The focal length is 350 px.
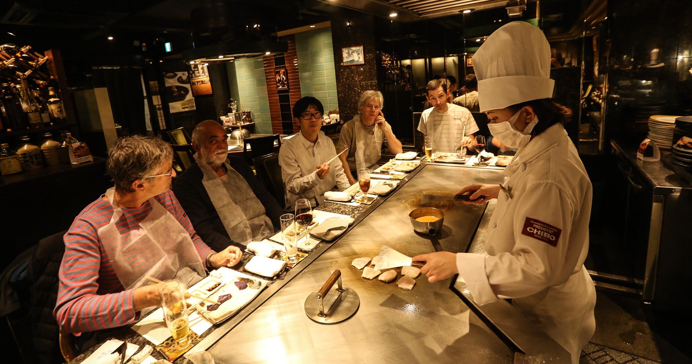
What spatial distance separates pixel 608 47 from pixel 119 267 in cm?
465

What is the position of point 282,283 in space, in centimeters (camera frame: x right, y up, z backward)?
(-27, -42, -145)

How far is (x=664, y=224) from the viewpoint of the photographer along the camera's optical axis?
2.49 metres

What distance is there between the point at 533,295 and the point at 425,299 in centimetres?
43

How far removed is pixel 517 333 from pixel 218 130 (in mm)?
2267

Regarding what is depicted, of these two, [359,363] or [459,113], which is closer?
[359,363]

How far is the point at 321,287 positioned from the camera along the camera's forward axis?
1.40 m

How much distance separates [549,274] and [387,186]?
4.76 feet

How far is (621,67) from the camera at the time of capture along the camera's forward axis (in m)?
3.58

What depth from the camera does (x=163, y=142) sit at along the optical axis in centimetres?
190

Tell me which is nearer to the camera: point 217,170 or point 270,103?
point 217,170

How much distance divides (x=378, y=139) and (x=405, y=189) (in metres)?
1.89

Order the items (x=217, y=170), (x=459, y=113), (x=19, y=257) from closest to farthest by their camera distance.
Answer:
(x=19, y=257), (x=217, y=170), (x=459, y=113)

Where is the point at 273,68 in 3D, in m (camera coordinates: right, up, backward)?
(-1.96, 3.05, -9.34)

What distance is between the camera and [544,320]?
1302mm

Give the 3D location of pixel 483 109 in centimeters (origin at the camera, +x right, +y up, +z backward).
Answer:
(55, 29, -139)

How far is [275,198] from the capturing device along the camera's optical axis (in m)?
3.09

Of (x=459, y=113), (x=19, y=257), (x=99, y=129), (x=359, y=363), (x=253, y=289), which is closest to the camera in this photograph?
(x=359, y=363)

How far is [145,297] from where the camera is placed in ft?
4.51

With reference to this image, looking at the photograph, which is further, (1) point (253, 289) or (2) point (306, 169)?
(2) point (306, 169)

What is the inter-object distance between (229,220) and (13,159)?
3.15 metres

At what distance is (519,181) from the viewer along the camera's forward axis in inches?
51.6

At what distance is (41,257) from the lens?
1.56m
